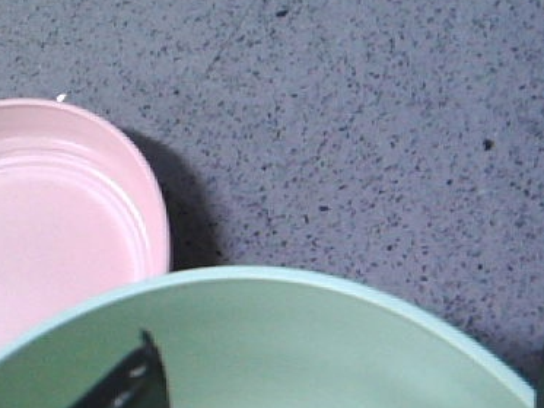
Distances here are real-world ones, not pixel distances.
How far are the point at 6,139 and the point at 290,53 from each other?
13.7 cm

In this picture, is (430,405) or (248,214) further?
(248,214)

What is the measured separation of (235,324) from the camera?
18.8cm

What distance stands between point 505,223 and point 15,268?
20.5 centimetres

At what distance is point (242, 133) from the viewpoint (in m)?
0.321

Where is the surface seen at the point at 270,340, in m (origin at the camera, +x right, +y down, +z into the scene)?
(0.000, 0.036, 0.191)

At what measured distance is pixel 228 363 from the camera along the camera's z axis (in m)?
0.200

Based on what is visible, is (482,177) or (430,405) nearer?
(430,405)

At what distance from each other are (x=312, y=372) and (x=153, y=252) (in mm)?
107

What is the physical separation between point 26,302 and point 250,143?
113mm

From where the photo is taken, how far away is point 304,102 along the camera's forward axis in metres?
0.318

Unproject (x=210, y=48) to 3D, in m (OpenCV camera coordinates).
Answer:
(-0.030, -0.076, 0.353)

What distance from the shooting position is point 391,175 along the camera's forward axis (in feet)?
0.938

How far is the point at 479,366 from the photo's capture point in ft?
0.478

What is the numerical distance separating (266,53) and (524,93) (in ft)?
0.403

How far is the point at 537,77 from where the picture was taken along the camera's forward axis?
287mm

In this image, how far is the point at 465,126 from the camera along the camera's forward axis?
0.286 metres

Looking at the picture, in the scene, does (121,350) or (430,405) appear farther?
(121,350)

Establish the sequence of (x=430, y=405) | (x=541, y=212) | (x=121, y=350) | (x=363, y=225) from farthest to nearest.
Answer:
(x=363, y=225) → (x=541, y=212) → (x=121, y=350) → (x=430, y=405)

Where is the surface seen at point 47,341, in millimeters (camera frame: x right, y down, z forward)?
(-57, 35, 189)

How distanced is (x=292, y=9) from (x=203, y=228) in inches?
4.81

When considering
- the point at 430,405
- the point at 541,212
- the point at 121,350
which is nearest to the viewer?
the point at 430,405

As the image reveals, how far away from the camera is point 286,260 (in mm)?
282
